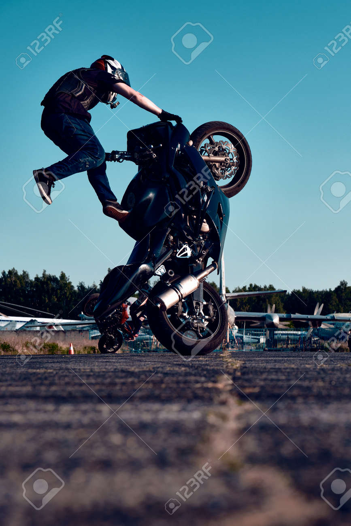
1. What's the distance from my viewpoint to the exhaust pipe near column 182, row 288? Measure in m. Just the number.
4.355
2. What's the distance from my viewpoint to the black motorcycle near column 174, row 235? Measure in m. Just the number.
4.616
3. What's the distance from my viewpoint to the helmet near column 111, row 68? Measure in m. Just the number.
4.648
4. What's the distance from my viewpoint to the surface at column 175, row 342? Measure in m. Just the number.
4.432
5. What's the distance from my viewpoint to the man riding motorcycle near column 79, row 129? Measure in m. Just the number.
4.392
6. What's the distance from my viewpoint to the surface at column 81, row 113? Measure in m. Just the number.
4.469
